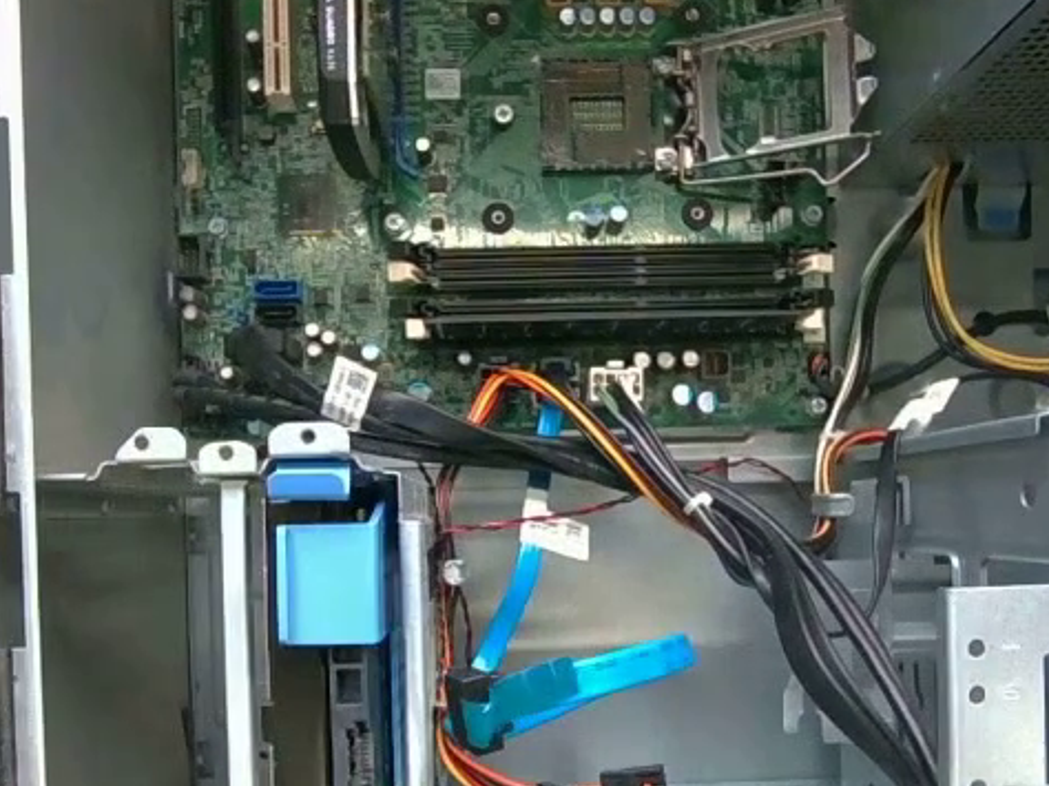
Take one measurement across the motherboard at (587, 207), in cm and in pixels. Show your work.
Actual size ≈ 24.4 cm
Edges: (178, 207), (828, 207)
Size in pixels = 828 - 178 = 650 px
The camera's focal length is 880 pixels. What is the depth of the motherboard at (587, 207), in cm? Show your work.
Depth = focal length · actual size / size in pixels = 880 · 24.4 / 650 = 33.0 cm
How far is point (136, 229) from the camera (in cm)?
28.8
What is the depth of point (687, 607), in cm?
34.9
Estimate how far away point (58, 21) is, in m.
0.232
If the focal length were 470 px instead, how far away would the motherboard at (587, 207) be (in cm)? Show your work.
Depth = focal length · actual size / size in pixels = 470 · 24.4 / 650 = 17.6 cm
